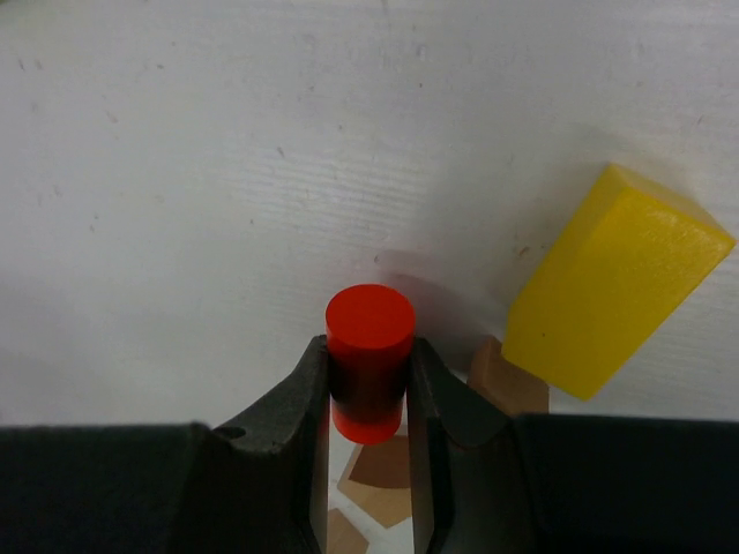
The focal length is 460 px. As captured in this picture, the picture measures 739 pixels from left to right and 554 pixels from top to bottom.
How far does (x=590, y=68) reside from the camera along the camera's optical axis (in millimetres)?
101

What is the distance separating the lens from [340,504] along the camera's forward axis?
0.667ft

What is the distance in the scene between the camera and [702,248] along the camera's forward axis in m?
0.088

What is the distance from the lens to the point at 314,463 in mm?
80

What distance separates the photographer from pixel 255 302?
162mm

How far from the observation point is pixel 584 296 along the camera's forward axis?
0.100m

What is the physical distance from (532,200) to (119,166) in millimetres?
136

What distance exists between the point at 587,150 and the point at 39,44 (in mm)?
169

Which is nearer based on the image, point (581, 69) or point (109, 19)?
point (581, 69)

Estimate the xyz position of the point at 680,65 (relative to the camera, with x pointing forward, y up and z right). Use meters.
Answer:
(0.095, 0.047, 0.064)

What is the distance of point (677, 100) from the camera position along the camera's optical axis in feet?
0.324

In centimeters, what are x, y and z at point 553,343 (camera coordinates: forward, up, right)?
(10.8, -1.4, 4.2)

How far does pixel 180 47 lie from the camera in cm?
12.9

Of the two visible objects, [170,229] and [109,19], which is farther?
[170,229]

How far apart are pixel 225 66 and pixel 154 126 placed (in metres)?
0.035

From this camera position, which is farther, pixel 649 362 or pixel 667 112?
pixel 649 362

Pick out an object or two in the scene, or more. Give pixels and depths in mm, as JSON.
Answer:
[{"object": "yellow block", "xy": [612, 283], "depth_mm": 97}, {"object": "red cylinder", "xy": [370, 321], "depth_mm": 122}]

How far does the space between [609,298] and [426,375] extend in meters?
0.044
